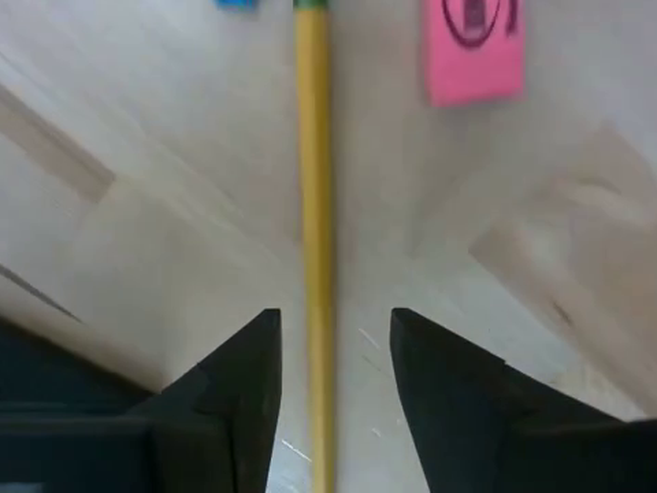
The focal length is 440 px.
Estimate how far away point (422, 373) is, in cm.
8.5
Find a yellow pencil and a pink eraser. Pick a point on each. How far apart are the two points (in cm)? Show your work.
Yellow pencil: pixel (314, 206), depth ~ 10.7 cm
Pink eraser: pixel (474, 51), depth ~ 9.2 cm
Offset in the image plane ~ 4.5 cm
Depth offset = 10.7 - 9.2 = 1.5 cm
Distance = sqrt(offset in the image plane**2 + depth offset**2) = sqrt(4.5**2 + 1.5**2) = 4.7 cm
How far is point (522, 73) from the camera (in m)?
0.09
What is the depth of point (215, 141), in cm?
10.5
